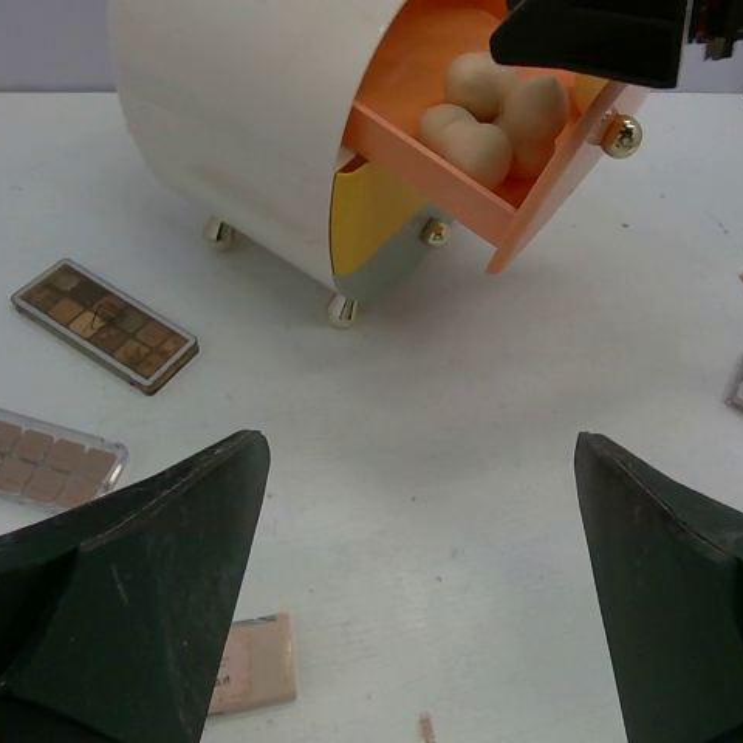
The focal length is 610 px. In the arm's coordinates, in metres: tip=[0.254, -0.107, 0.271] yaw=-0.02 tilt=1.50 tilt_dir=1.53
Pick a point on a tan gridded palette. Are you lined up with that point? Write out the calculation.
Tan gridded palette: pixel (27, 449)
Going straight down, the gripper lands at: (349, 652)
Gap right in the picture ~ -0.211 m
Gap up in the picture ~ 0.107 m
Picture right, in the arm's axes = (cos(yaw), sin(yaw)) = (cos(-0.02), sin(-0.02)) = (1.000, -0.020)
Picture up, in the arm's axes = (-sin(yaw), cos(yaw)) = (0.020, 1.000)
Move = gap right * picture right + gap up * picture up = -0.211 * (1.000, -0.020) + 0.107 * (0.020, 1.000) = (-0.209, 0.111) m
Target = tip + move = (0.254, -0.107) + (-0.209, 0.111) = (0.045, 0.004) m
Length of the move = sqrt((-0.209)**2 + 0.111**2) = 0.237 m
Lined up (within 0.02 m)? 0.237 >= 0.02, so no
